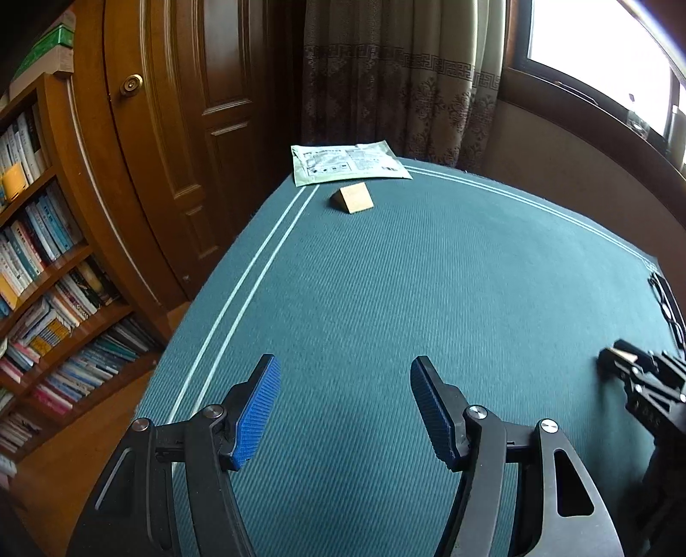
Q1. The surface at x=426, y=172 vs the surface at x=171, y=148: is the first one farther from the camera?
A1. no

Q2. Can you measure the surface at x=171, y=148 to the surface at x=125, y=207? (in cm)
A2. 25.2 centimetres

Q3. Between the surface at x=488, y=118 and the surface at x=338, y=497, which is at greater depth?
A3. the surface at x=488, y=118

